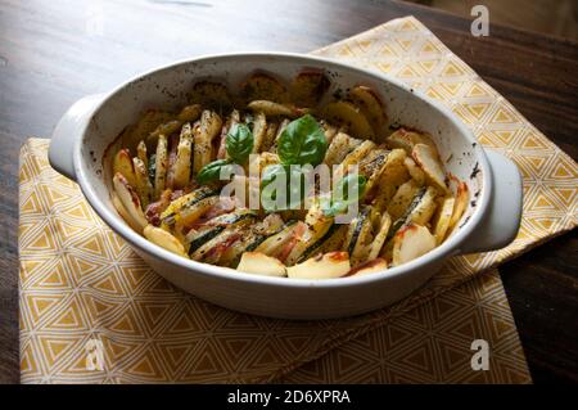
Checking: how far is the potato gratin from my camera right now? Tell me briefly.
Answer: About 748 millimeters from the camera.
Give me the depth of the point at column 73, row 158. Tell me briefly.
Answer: About 669 millimeters.
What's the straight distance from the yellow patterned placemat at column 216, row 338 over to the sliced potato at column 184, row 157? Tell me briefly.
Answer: That's roughly 137 millimeters.
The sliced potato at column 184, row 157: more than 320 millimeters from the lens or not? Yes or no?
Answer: yes
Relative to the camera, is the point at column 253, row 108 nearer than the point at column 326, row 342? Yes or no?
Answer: no
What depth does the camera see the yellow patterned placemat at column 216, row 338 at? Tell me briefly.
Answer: Looks like 658 millimeters.
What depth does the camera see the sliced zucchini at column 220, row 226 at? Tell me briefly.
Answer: About 678 millimeters from the camera.
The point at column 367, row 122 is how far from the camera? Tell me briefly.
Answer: 766 millimeters.
